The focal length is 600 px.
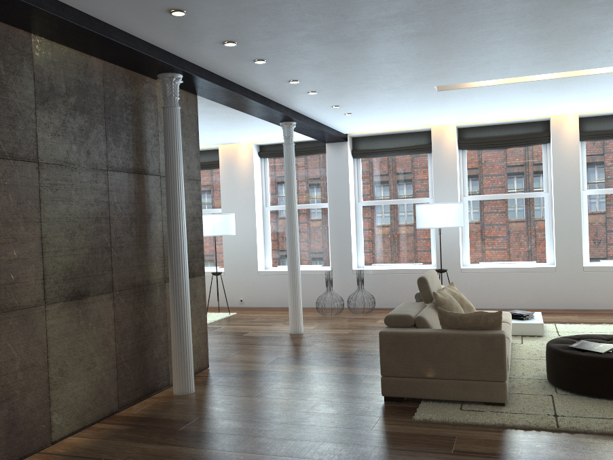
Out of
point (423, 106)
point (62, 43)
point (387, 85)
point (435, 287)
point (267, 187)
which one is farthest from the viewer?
point (267, 187)

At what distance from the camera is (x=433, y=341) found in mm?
4805

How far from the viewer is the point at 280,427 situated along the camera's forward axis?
14.6 ft

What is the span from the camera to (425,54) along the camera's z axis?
549cm

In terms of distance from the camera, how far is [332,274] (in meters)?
10.5

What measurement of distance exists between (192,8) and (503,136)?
6917mm

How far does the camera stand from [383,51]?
5.33 meters

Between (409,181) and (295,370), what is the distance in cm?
520

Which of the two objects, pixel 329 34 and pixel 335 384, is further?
pixel 335 384

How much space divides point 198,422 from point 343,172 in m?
6.47

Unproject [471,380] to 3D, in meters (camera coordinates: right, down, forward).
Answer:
(1.30, 1.18, 4.72)

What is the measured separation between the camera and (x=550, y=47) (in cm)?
540

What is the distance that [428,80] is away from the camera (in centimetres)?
651

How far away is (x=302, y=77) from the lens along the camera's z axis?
20.3ft

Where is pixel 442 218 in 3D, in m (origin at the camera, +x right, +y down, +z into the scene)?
(1.98, -0.17, 8.68)

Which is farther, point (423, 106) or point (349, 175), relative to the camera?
point (349, 175)

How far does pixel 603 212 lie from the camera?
30.8 feet

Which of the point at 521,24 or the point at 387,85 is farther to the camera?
the point at 387,85

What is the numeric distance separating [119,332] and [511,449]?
3.17 meters

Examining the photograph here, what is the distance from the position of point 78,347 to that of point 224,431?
128 cm

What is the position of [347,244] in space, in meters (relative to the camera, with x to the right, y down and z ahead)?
(0.71, 0.25, 10.45)

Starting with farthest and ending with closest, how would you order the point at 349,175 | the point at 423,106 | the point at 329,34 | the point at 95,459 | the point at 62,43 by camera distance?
the point at 349,175 → the point at 423,106 → the point at 329,34 → the point at 62,43 → the point at 95,459

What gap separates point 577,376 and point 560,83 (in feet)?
11.9
